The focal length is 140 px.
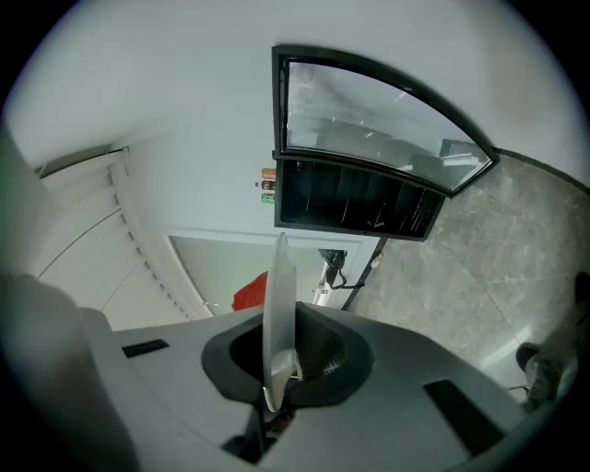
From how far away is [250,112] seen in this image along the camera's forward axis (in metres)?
0.645

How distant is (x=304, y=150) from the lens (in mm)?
502

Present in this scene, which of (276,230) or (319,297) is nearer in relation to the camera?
(276,230)

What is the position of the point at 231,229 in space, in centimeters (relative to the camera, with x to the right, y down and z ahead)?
(-56.9, -5.2, 118.5)

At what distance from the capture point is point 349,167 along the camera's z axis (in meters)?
0.534

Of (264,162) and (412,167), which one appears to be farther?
(264,162)

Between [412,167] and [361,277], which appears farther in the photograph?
[361,277]

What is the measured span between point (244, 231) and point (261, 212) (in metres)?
0.266

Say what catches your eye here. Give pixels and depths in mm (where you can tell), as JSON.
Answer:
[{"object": "fridge", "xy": [359, 198], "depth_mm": 944}, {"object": "plate", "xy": [278, 314]}]

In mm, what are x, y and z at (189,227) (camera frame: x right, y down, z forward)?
(-1036, -75, 1170)

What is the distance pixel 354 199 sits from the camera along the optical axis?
37.32 inches

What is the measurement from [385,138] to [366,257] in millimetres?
1143

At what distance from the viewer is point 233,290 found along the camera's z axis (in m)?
1.972

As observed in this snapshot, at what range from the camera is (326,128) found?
0.461 meters

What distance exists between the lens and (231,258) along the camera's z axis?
5.201ft

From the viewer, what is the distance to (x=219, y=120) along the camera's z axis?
0.659 metres

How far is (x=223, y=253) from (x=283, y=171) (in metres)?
1.332

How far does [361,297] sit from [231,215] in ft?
5.732
